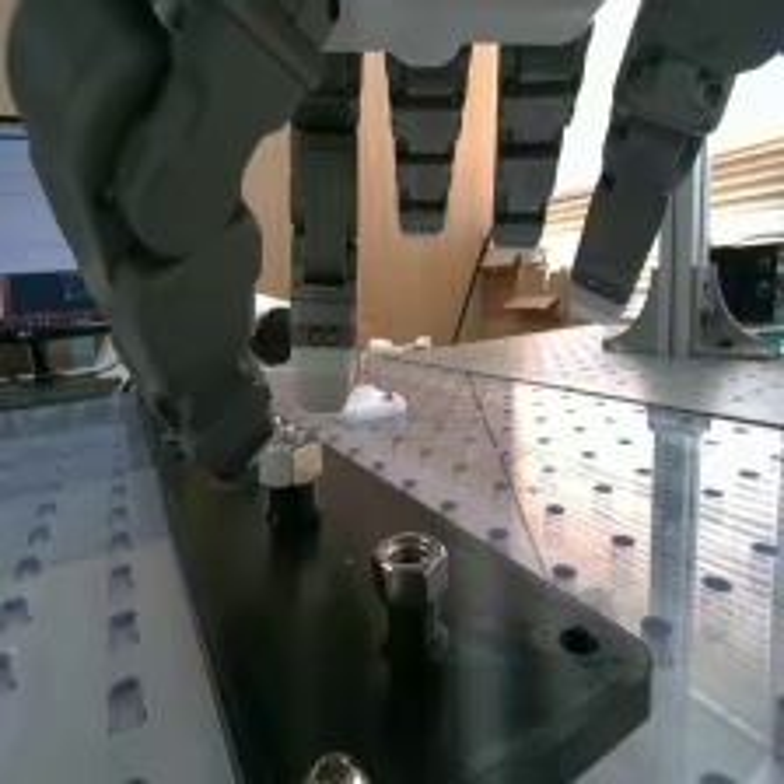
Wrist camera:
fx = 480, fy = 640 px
The larger nut @ (411,568) width? A rough figure will do.
roughly 13 mm

